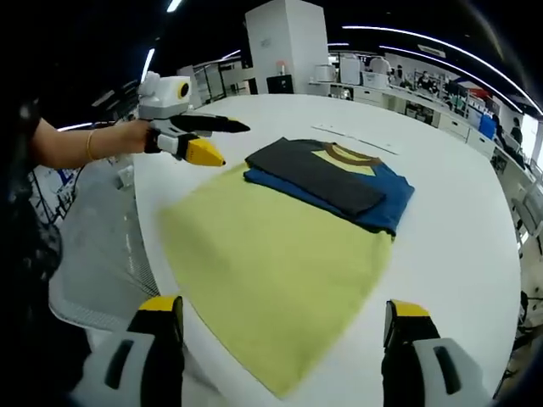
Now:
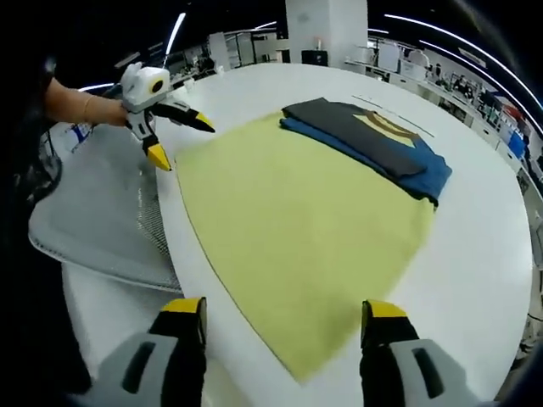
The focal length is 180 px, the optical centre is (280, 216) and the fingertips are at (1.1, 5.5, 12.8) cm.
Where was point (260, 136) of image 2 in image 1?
[226, 193]
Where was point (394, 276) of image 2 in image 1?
[352, 311]
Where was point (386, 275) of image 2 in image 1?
[344, 311]
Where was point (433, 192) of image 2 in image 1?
[391, 223]
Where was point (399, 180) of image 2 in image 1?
[355, 218]
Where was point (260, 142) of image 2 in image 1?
[227, 200]
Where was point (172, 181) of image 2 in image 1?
[156, 243]
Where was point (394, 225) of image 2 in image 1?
[350, 265]
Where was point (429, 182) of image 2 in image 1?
[388, 212]
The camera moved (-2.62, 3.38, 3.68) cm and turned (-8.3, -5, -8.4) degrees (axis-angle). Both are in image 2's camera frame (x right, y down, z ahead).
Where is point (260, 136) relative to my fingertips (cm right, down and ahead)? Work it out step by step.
Same point in image 1: (226, 193)
Lens distortion: too large to triangulate
Depth by eye ≈ 28.3 cm
Right of the camera ≈ -3.5 cm
Down from the camera ≈ -13.6 cm
Offset = (right, down, depth) − fingertips = (-3.5, -13.6, 28.3) − (1.1, 5.5, 12.8) = (-4.6, -19.1, 15.5) cm
Between the fingers? no
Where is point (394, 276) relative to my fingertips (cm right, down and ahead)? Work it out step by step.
Same point in image 1: (352, 311)
Lens distortion: too large to triangulate
Depth by eye ≈ 13.3 cm
Right of the camera ≈ 10.3 cm
Down from the camera ≈ 5.5 cm
Offset = (right, down, depth) − fingertips = (10.3, 5.5, 13.3) − (1.1, 5.5, 12.8) = (9.2, 0.0, 0.5) cm
Between the fingers? no
